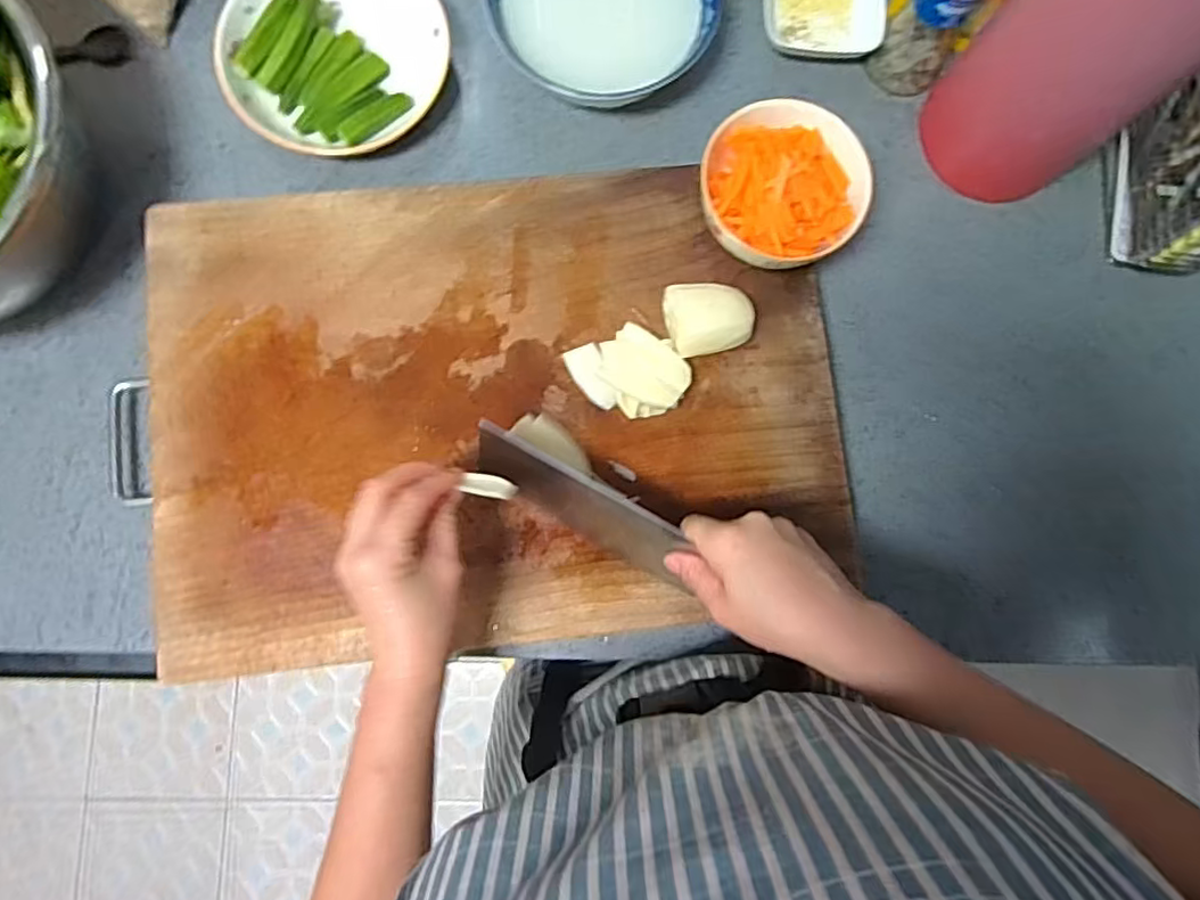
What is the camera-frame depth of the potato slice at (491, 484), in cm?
41.3
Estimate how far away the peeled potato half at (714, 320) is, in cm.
50.4
